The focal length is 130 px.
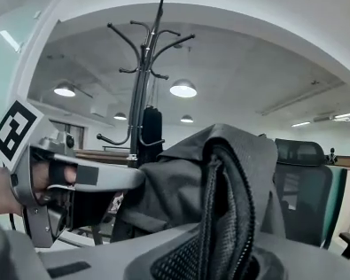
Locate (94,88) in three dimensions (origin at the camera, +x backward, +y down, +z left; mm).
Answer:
(-4057, -1602, 2554)

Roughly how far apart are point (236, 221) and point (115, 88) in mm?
5256

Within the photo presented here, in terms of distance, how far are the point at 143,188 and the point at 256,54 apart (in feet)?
11.66

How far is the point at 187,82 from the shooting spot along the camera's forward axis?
2445 mm

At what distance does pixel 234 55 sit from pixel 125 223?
11.673 feet

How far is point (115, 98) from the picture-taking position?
4.85 meters

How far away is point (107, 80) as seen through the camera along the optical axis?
4.11 metres

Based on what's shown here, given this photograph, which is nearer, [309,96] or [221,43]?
[221,43]

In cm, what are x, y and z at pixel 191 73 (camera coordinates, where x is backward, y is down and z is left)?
(-372.2, -190.0, -39.3)

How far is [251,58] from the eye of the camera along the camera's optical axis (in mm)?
2610

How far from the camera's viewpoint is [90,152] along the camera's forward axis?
85.9 cm

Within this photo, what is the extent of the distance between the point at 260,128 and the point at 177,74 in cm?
407.7

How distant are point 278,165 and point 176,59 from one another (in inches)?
134.69

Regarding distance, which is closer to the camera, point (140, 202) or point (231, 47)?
point (140, 202)

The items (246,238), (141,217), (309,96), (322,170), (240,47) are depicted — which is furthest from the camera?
(309,96)

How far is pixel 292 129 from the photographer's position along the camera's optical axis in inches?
184.03

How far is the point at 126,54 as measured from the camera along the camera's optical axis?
3.15 meters

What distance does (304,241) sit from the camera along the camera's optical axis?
40.5 cm

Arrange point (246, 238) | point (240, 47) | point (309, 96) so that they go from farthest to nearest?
point (309, 96) → point (240, 47) → point (246, 238)

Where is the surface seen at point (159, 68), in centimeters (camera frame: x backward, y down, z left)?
(-365.6, -197.1, 47.3)

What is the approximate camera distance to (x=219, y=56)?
112.01 inches

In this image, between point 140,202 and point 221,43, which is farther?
point 221,43

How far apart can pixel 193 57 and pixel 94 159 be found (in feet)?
10.48
